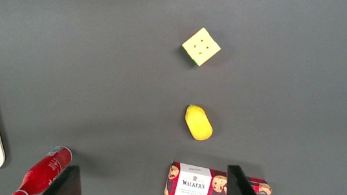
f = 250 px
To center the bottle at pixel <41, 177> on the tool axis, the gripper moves twenty-four centimetres left and seventeen centimetres down.
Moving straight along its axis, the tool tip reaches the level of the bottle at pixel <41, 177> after thirty-one centimetres.
